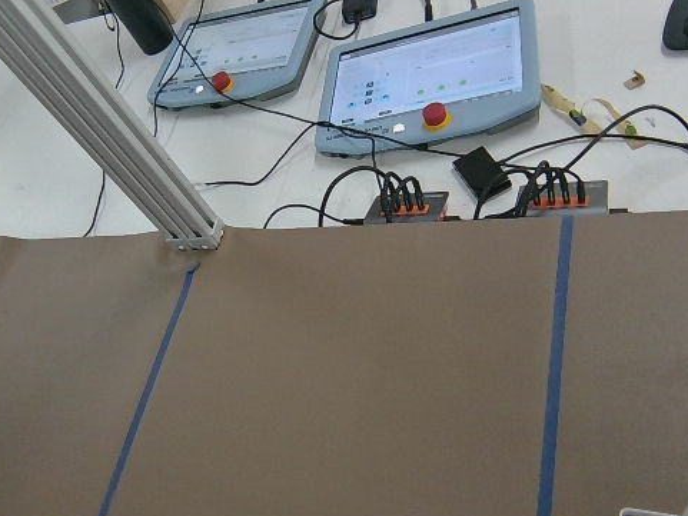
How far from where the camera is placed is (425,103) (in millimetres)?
880

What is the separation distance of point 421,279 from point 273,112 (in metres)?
0.50

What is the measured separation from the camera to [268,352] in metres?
0.65

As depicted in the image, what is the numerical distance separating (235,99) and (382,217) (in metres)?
0.39

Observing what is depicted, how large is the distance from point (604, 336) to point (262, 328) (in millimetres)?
318

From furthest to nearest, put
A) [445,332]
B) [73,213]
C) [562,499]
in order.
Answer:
[73,213] > [445,332] > [562,499]

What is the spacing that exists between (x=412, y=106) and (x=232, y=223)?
0.959ft

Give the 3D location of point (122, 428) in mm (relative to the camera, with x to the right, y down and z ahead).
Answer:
(-226, 174, 659)

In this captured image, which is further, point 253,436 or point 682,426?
point 253,436

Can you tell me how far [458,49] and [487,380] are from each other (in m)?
0.53

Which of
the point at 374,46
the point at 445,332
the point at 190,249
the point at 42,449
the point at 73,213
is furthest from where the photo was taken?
the point at 73,213

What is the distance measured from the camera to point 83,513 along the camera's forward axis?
2.020 ft

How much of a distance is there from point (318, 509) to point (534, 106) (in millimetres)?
535

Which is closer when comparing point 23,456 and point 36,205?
point 23,456

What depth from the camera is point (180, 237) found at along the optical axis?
29.40 inches

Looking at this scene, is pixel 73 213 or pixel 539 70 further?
pixel 73 213

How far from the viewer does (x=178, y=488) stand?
597 mm

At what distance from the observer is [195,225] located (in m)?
0.72

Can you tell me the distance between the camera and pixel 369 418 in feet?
1.88

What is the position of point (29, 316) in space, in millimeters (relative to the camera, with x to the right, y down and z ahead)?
(-394, 73, 806)

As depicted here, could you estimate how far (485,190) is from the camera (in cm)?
77.3

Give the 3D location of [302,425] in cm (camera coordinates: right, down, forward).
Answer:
(-3.7, 15.1, 59.0)

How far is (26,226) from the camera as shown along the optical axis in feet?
3.62
